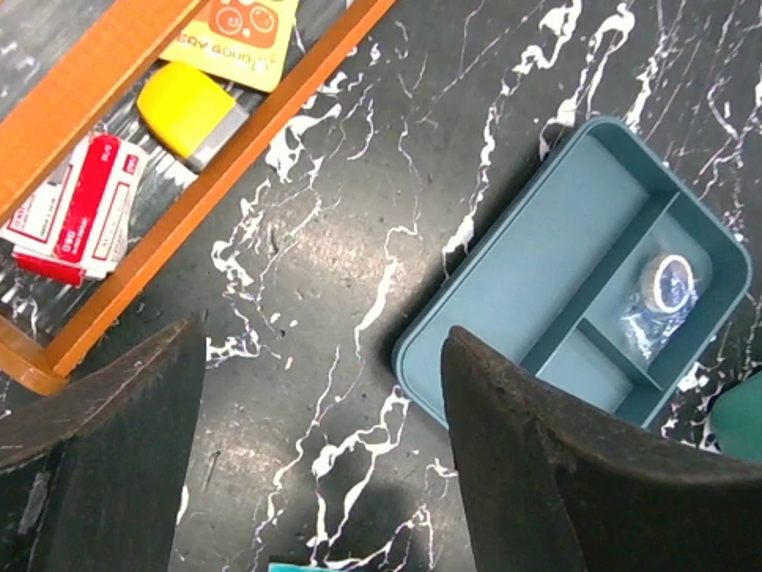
1. From the jaws, how far left or right is the teal divided tray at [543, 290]?
Right 0.140 meters.
2. Forward gap along the gripper's pointing direction between gripper tips and the teal divided tray?
0.161 meters.
